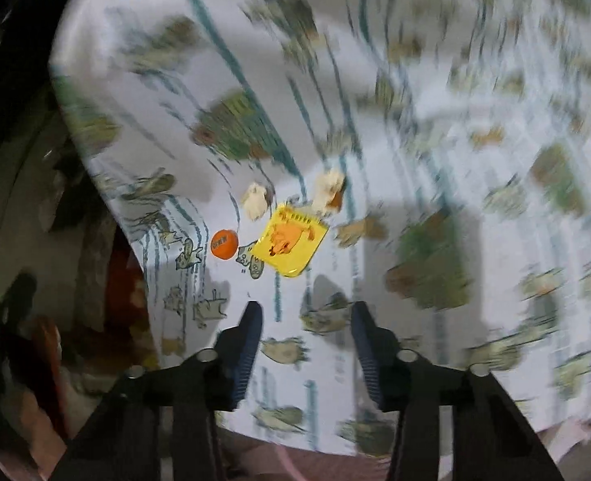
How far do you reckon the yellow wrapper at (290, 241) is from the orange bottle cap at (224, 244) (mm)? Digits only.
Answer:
72
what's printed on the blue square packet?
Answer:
the square packet is actually yellow, and it has an orange picture on it.
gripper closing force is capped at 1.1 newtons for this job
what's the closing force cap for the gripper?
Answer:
the closing force is capped at 1.1 newtons.
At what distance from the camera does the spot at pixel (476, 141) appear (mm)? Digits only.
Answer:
172
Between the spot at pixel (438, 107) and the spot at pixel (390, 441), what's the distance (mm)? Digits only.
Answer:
281
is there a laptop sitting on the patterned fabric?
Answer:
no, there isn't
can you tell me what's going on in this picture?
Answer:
a black two-fingered gripper is over a white fabric printed with animals and trees, with a small yellow packet, a round orange item and a couple of pale crumpled bits lying on it.
